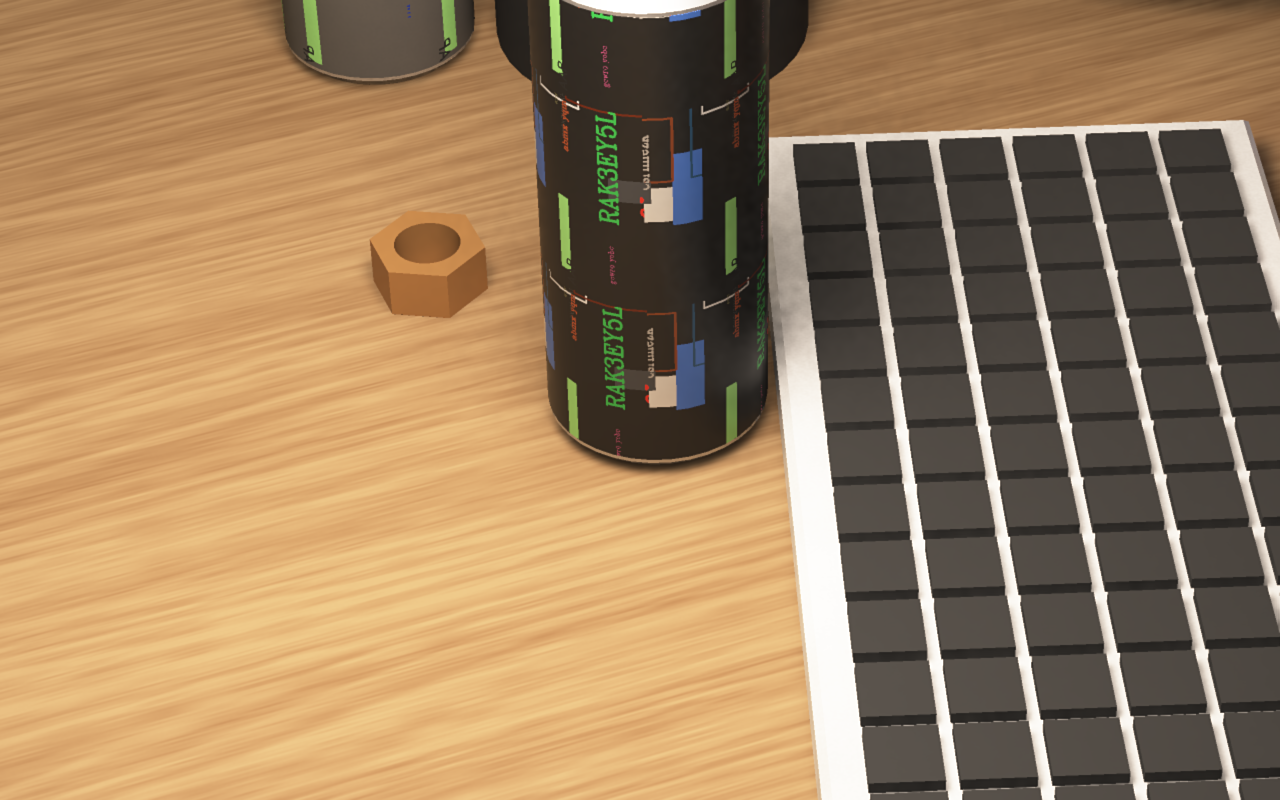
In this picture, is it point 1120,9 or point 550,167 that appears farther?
point 1120,9

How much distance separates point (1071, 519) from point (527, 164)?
0.678 feet

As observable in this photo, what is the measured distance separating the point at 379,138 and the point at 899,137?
14.1 centimetres

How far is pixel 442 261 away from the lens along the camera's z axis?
80.7 cm

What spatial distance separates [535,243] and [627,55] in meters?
0.15

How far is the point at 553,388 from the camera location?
76.8 cm

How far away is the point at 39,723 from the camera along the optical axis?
706 mm

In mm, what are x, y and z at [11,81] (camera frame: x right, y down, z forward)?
(-174, -88, 895)

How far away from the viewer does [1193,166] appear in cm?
82.5

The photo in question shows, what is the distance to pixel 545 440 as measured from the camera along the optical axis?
77.4 cm

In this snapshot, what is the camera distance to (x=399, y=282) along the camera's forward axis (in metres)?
0.81

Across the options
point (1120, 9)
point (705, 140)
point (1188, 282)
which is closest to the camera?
point (705, 140)

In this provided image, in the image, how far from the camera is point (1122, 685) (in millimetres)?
688

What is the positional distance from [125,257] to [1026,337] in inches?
9.21

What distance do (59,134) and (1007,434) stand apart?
0.938ft

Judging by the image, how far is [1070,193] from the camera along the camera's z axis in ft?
2.68

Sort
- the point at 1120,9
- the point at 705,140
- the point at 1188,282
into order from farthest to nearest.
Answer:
the point at 1120,9 > the point at 1188,282 > the point at 705,140

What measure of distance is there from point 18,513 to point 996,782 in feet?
0.80

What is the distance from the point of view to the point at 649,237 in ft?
2.36

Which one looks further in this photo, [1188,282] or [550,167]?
[1188,282]

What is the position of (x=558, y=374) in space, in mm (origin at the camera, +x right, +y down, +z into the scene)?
(-19, -6, 761)

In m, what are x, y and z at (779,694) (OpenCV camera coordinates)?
(0.031, 0.065, 0.708)

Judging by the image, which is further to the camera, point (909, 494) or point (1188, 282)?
point (1188, 282)
